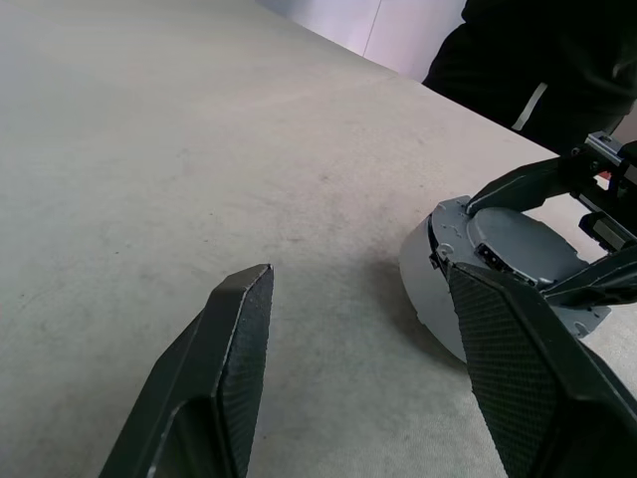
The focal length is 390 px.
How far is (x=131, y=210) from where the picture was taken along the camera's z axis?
208mm

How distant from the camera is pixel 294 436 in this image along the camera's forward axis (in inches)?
5.52

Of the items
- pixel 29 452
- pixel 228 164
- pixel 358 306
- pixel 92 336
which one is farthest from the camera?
pixel 228 164

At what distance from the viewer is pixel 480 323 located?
0.278ft

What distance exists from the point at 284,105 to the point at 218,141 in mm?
104

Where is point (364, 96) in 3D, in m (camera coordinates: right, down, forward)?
(0.052, -0.165, 0.434)

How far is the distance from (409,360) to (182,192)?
0.158 meters

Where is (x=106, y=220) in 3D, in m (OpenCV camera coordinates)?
(-0.110, -0.011, 0.198)

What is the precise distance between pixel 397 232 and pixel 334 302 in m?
0.080

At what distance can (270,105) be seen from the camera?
1.152ft

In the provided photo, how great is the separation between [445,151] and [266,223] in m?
0.222

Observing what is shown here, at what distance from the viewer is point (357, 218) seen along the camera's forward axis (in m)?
0.253

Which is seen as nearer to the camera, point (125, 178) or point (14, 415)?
point (14, 415)

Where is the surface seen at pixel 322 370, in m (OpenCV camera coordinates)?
(0.002, 0.055, 0.165)

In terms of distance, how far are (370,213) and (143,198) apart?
0.140 m

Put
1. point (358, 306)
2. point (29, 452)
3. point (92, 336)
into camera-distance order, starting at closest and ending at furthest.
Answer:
point (29, 452) → point (92, 336) → point (358, 306)

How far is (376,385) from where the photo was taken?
165 millimetres

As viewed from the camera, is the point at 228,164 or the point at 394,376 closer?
the point at 394,376

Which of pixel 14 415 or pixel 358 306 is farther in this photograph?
pixel 358 306

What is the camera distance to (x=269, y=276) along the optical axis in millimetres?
99

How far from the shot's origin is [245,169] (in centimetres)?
26.2

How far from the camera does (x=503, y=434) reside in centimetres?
7.3

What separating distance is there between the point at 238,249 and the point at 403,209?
0.410 ft
